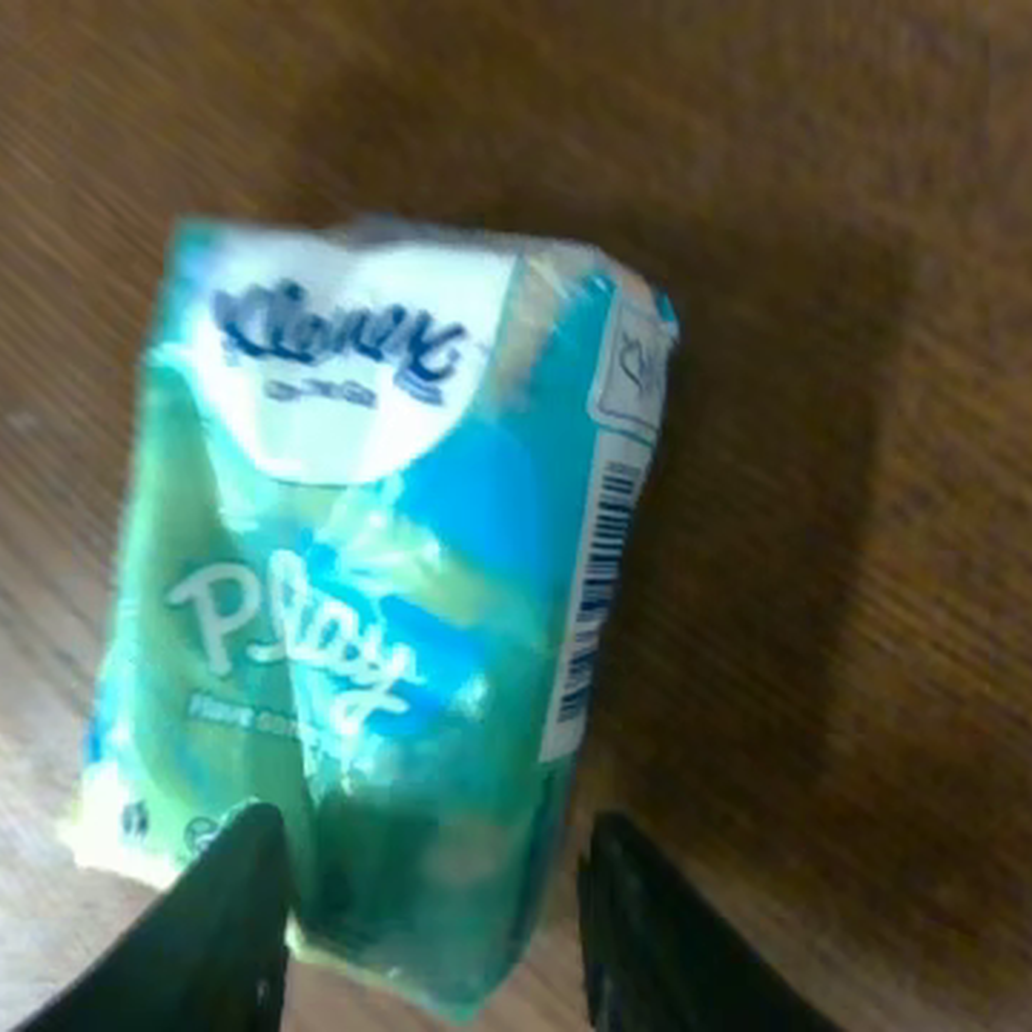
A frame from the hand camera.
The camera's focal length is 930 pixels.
Judging by the image, how wide do you think the teal tissue pack is? -> about 2.1 inches
Give me the range from the camera to the teal tissue pack. -> about 3.6 inches
